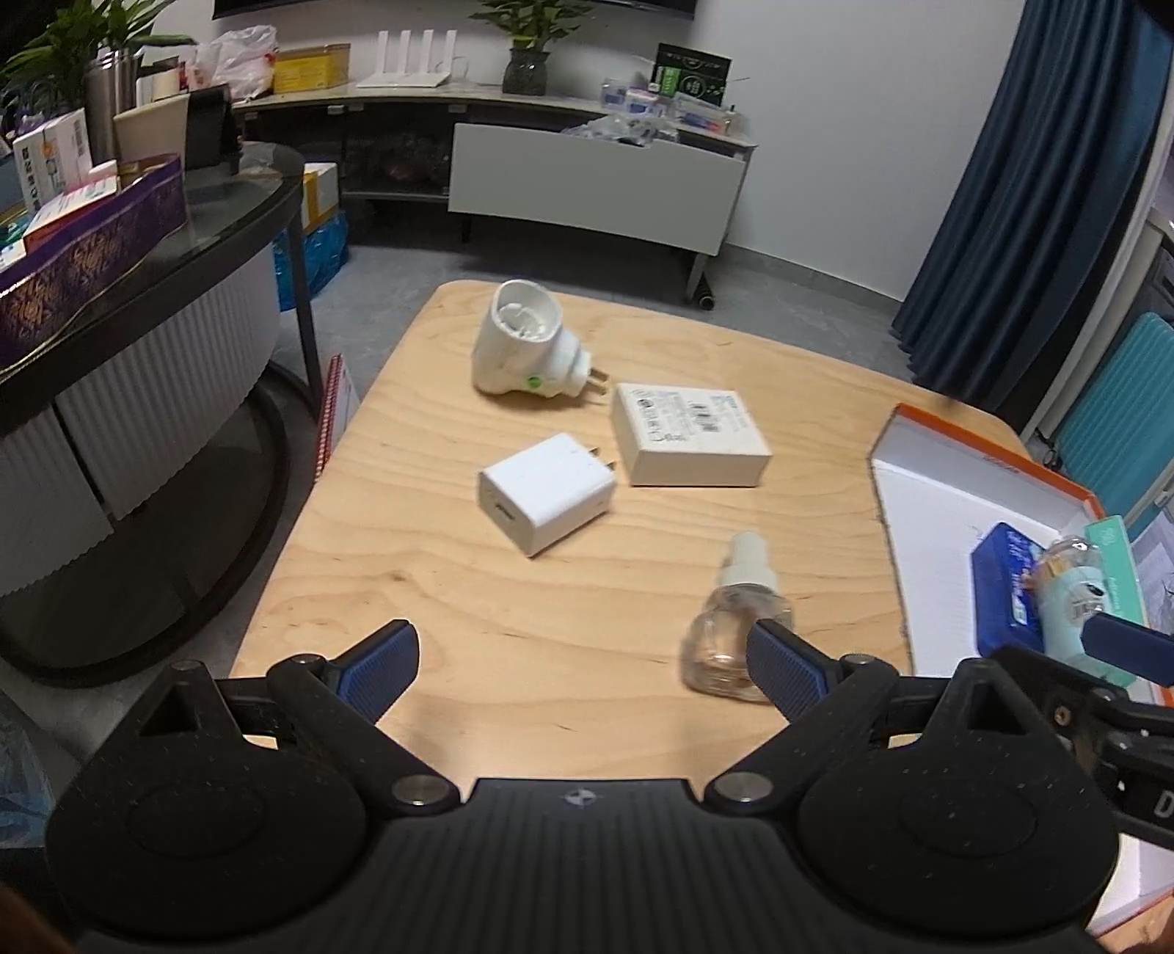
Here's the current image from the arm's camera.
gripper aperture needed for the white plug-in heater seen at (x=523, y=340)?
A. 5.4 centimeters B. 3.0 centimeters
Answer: A.
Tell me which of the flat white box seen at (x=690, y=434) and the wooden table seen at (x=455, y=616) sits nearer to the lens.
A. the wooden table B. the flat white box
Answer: A.
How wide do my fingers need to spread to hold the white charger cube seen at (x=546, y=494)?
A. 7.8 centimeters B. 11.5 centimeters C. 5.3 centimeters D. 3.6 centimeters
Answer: C.
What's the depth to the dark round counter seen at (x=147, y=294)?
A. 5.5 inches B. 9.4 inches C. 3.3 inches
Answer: B.
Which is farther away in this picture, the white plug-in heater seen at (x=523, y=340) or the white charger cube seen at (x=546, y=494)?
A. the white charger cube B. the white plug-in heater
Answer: B.
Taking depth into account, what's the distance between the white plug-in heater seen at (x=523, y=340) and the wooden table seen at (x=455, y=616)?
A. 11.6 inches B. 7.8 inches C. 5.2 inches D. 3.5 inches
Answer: C.
